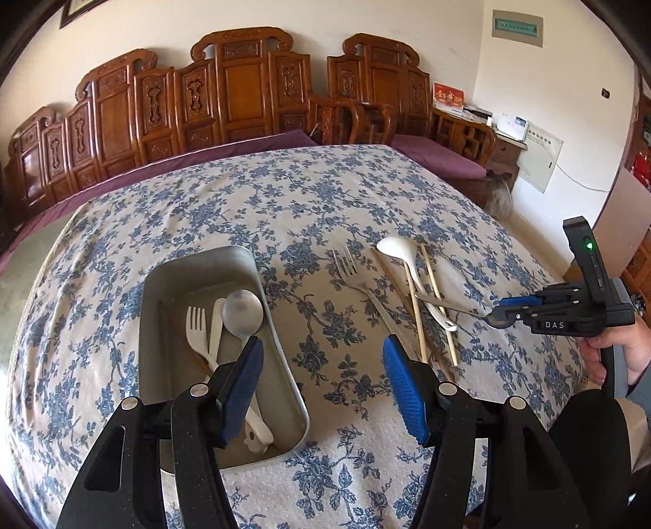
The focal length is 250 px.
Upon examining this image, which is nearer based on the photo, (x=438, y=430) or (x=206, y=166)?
(x=438, y=430)

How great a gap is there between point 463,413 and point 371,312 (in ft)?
0.695

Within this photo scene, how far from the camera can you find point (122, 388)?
17.2 centimetres

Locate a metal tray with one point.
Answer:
(276, 348)

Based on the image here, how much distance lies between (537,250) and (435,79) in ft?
4.484

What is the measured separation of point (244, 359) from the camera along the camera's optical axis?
0.303 feet

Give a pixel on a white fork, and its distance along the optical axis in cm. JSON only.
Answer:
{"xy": [197, 330], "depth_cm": 21.7}

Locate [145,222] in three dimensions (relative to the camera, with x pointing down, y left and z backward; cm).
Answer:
(-8.2, 33.5, -37.8)

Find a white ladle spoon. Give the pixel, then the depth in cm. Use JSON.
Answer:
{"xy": [396, 248], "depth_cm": 32.0}

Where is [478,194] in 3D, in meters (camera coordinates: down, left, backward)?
(-0.371, -0.793, -1.109)

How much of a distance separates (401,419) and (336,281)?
174mm

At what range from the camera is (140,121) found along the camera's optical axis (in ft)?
2.807

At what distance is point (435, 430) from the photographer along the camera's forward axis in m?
0.059

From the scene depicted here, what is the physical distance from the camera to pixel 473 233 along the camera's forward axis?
0.405 metres

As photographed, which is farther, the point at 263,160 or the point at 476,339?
the point at 263,160

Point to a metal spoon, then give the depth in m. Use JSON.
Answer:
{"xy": [243, 311], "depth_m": 0.238}

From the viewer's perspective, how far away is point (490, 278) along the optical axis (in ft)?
1.053

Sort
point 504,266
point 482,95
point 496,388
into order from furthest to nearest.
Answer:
point 482,95
point 504,266
point 496,388

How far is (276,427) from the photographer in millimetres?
175

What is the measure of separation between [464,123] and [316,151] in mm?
1061

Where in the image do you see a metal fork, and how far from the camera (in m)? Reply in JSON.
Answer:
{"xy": [353, 272], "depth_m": 0.312}

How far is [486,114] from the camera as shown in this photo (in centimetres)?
133.3
